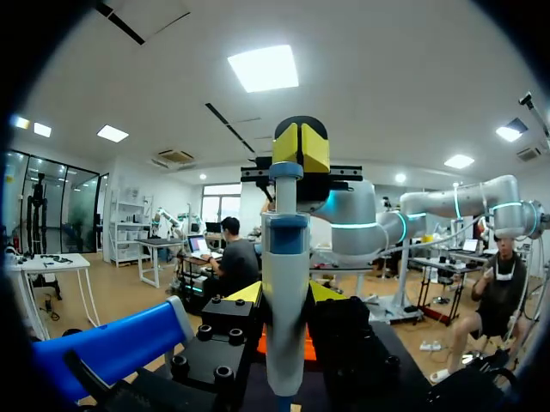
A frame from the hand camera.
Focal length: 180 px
> Estimate the distance from the camera to the spot at column 345, row 147.
3.16 meters
> Estimate the distance from the camera to the spot at column 152, row 150.
3.00 meters
> Estimate the distance from the camera to the spot at column 206, row 85.
1.53 meters
> Estimate the distance from the camera to the spot at column 384, row 193.
5.13 meters
> Estimate the distance from the camera to the spot at column 247, row 214.
5.64 meters
> Estimate the distance from the camera to the spot at column 314, row 228.
5.23 meters
> Compute the norm of the vector from the spot at column 206, row 85 to the spot at column 379, row 318.
3.34 meters
> Estimate how far from the lens the spot at column 379, row 318 is.
1.70 meters
